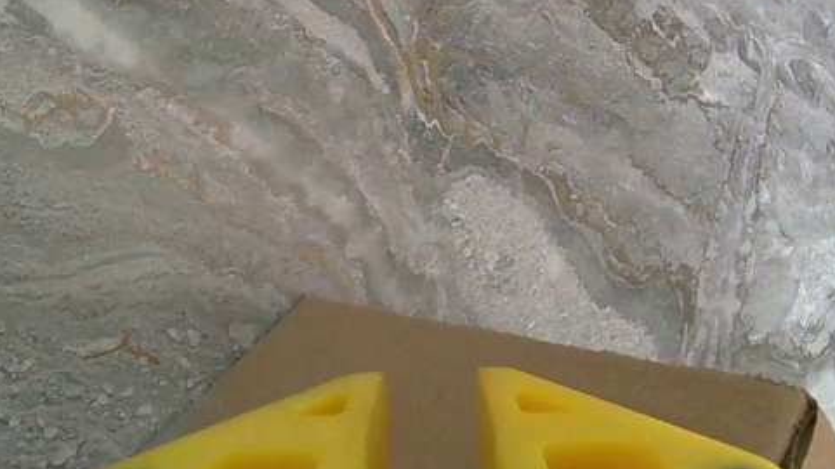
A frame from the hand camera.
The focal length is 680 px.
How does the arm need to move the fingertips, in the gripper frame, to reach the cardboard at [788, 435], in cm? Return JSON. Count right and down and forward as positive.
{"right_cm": 5.1, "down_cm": 0.6, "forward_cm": 0.1}

